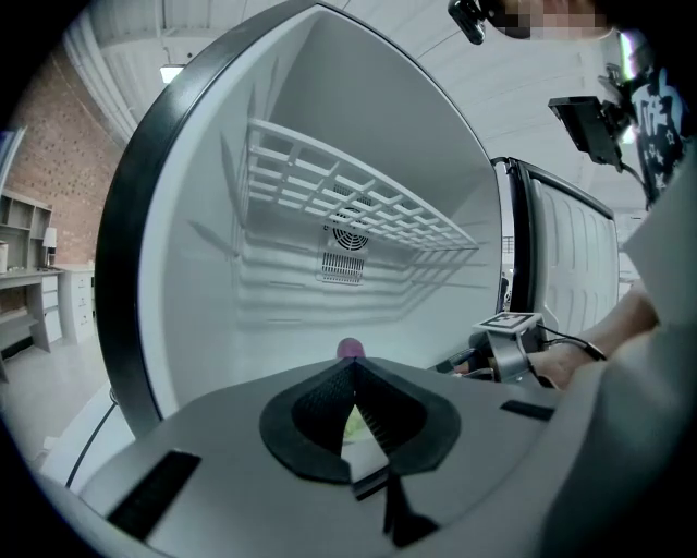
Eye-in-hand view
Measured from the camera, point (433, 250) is 33.7 centimeters away.
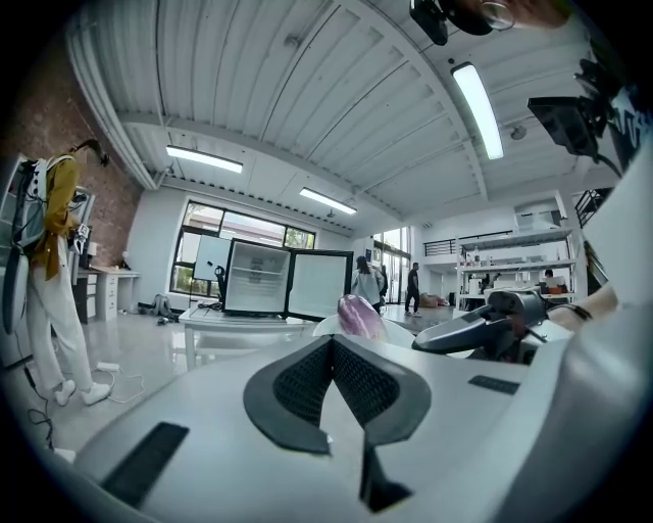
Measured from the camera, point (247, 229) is 378.2 centimeters away.
